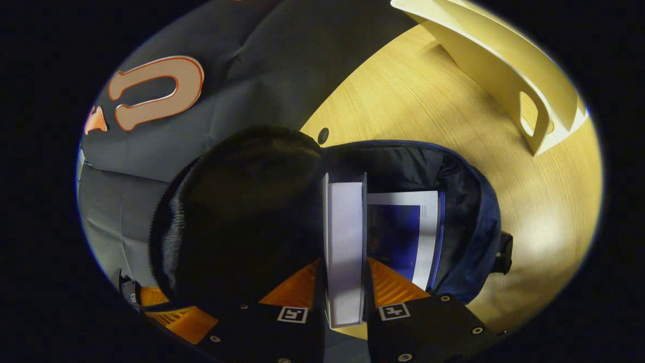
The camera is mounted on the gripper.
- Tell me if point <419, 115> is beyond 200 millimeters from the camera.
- Yes
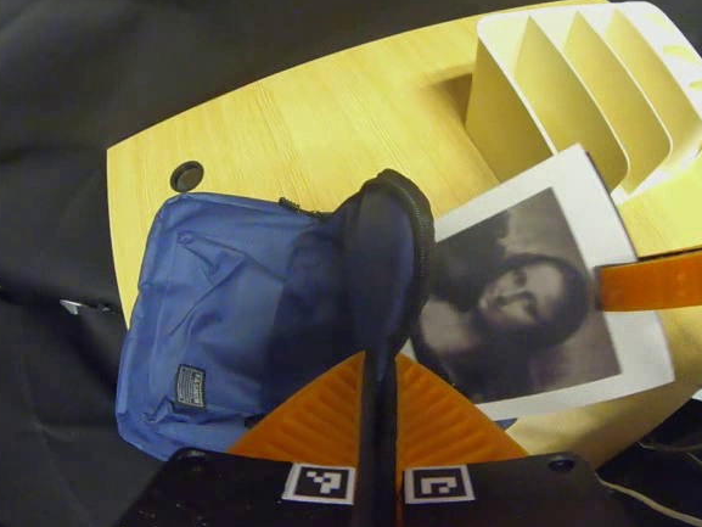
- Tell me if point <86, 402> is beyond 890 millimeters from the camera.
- No
